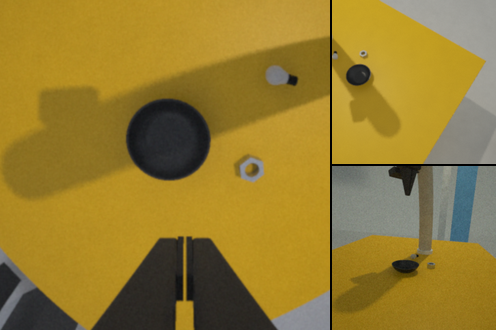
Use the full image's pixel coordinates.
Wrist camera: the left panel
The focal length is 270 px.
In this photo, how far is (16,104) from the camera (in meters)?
0.375

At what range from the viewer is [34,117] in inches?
14.94

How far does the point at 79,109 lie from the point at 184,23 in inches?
7.28

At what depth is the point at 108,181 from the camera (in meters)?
0.402

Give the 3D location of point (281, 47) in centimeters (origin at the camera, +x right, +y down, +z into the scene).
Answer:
(15.0, -15.4, 31.1)

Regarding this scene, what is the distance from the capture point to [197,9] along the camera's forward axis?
30.6 centimetres

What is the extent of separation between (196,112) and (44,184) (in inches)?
10.62

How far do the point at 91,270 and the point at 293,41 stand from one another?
49.8 centimetres

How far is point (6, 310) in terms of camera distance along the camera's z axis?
1.550 m

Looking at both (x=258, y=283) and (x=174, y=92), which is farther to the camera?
(x=258, y=283)

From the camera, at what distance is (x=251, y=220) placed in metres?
0.401

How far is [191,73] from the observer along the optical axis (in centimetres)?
33.7

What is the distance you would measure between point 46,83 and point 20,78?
4.8cm

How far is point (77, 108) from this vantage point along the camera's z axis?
0.368 m

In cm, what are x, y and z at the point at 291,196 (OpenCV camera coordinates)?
(19.1, 5.0, 38.1)
